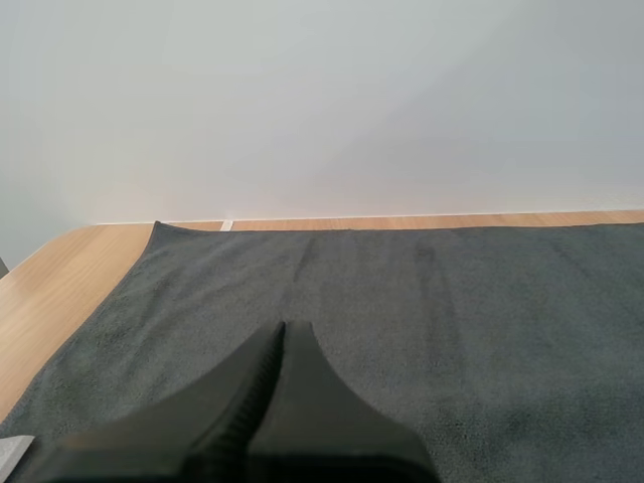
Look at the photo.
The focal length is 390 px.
From where the camera is, is pixel (497, 178) the more distant one compared to the towel at (424, 323)? Write 1 for yes and 0 for no. 1
Depth comparison between pixel (459, 296) and pixel (440, 177): which is farther? Pixel (440, 177)
How far apart are pixel (50, 244) and the towel at (424, 323) in real space, point to point? Use mm. 447 millimeters
Estimate the distance from the camera to pixel (411, 252). Use mm. 413 millimeters
So how far away from us is pixel (422, 176) in this picture? Use mm. 468 millimeters
From the camera, how far is pixel (523, 112)? Use mm. 426 millimeters
